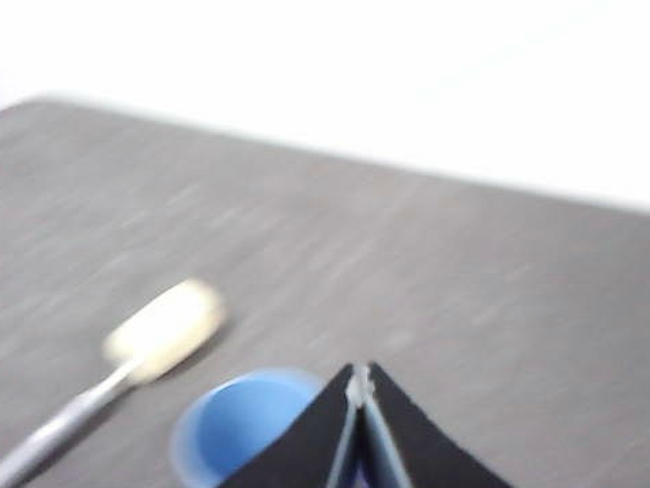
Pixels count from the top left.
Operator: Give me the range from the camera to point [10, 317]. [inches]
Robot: Approx. 22.9 inches.
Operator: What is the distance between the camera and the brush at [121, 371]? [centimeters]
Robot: Approx. 49.5 centimeters.
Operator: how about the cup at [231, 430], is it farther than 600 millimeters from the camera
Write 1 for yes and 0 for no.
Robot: 0
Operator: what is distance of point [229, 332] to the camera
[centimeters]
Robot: Approx. 55.7 centimeters.
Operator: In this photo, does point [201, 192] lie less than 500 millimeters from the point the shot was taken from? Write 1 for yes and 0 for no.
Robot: 0
